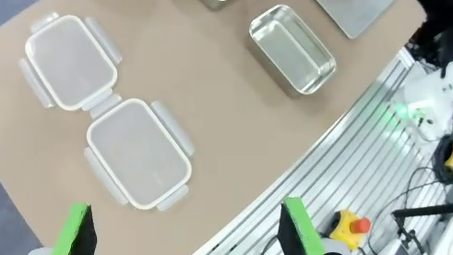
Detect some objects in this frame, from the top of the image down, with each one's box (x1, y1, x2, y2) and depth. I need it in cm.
1. metal container: [248, 5, 336, 97], 70.2 cm
2. clear plastic lid: [25, 16, 117, 111], 61.9 cm
3. clear plastic lid: [87, 99, 192, 210], 59.9 cm

